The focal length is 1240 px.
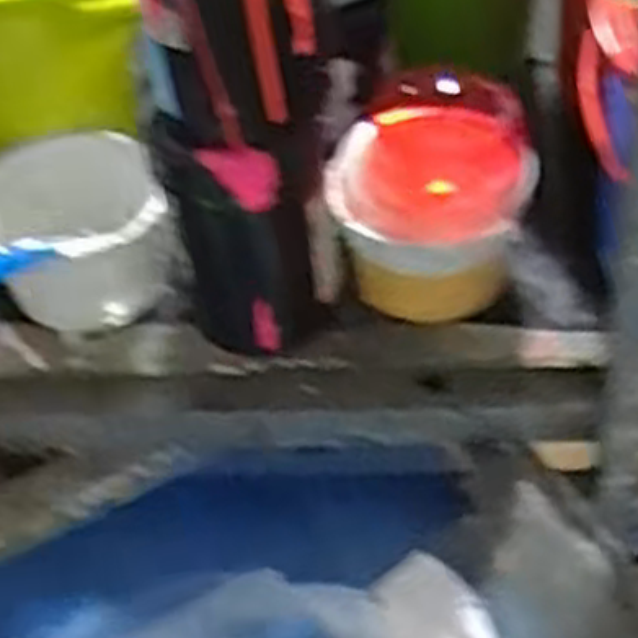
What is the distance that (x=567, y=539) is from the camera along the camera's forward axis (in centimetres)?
78.3

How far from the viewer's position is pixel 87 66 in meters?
0.87

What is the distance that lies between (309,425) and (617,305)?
23.7 cm

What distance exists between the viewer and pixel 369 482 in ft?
2.84

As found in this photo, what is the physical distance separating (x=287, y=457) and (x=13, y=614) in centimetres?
20.6

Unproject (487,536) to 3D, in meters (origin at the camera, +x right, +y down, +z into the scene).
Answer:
(0.109, 0.141, 0.798)

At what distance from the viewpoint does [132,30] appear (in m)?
0.83

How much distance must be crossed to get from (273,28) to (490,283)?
0.778ft

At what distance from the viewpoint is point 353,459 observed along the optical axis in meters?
0.86

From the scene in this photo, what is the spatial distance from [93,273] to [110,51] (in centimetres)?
15.1

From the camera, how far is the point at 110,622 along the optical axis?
828 millimetres

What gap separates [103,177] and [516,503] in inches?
13.92

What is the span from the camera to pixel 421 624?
0.78m

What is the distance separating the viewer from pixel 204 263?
32.88 inches

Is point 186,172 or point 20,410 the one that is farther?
point 20,410

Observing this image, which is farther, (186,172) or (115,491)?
(115,491)

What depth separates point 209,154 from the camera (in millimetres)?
717

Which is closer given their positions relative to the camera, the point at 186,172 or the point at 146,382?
the point at 186,172

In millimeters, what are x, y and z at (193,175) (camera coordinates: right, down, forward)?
(-72, -83, 731)

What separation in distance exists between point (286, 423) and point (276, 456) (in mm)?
27

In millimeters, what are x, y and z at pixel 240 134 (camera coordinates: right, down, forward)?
(-44, -106, 719)
